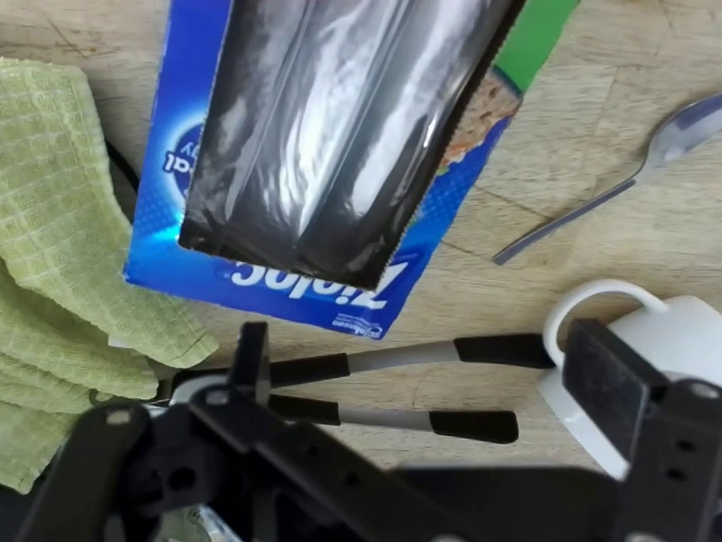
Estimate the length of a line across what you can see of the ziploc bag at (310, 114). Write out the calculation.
Actual span ≈ 8.9 cm
Opposite edges: (212, 91), (444, 147)
Span in the image = √((444 - 212)² + (147 - 91)²) = 239 px
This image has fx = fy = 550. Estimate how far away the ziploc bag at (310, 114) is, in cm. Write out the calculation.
Distance = focal length · actual span / span in the image = 550 · 8.9 / 239 = 20.5 cm
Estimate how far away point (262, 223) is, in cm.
22.9
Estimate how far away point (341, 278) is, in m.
0.248
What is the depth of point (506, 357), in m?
0.377
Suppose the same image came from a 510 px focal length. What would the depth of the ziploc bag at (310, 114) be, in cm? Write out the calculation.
Distance = focal length · actual span / span in the image = 510 · 8.9 / 239 = 19.0 cm
